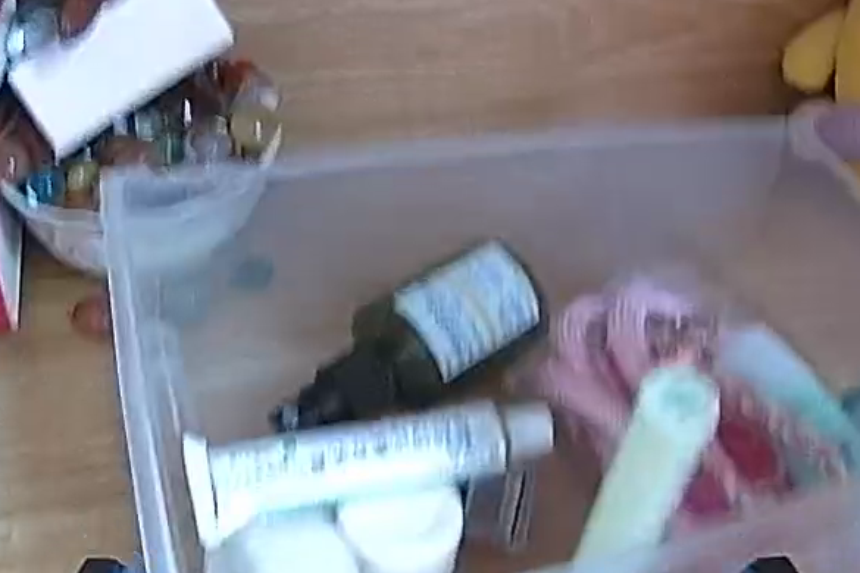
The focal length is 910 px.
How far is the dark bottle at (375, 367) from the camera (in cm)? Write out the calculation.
Physical size: about 9.2 cm
Edge pixels: (273, 424), (533, 280)
Size in pixels = sqrt((533 - 273)^2 + (424 - 280)^2) = 297 px
Depth = focal length * physical size / size in pixels = 910 * 9.2 / 297 = 28.2 cm
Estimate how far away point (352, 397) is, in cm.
26.1
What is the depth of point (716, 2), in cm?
42.0
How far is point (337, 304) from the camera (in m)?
0.310
